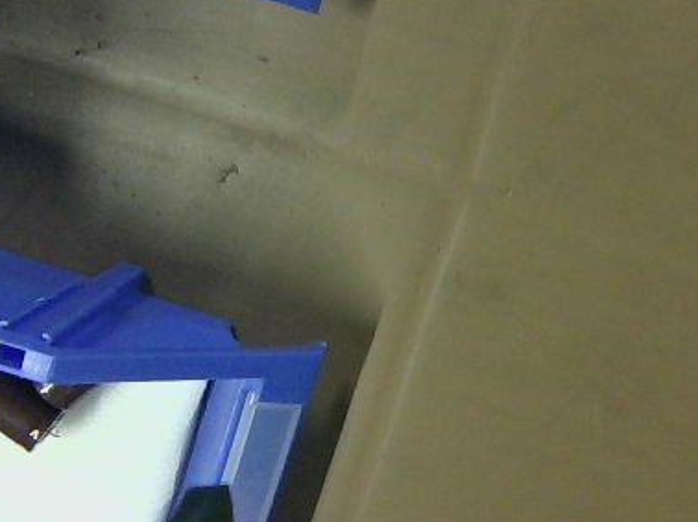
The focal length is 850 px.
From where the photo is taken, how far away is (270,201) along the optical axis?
0.449m

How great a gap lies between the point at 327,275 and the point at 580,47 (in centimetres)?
17.7

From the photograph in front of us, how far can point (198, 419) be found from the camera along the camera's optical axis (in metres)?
0.459

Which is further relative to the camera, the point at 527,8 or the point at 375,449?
the point at 375,449

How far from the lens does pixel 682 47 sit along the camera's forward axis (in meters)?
0.415

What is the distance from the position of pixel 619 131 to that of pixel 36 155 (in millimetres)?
301

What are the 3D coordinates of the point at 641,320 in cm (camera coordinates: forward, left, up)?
(44.8, -15.6, -3.2)

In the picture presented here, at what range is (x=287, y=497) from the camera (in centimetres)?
48.5

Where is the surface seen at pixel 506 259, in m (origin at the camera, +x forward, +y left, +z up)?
(0.447, -0.083, 0.001)

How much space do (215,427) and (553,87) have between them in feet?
0.782

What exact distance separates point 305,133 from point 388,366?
13.2cm

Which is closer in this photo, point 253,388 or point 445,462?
point 253,388

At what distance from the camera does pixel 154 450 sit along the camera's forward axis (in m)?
0.459

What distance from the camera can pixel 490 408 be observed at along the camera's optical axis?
1.528 feet

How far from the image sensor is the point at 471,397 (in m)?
0.465

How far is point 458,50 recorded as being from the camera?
425 millimetres

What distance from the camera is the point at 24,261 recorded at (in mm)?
452

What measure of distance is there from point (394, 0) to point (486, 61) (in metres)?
0.056

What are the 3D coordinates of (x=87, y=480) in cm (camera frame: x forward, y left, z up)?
(46.4, 13.3, -11.2)
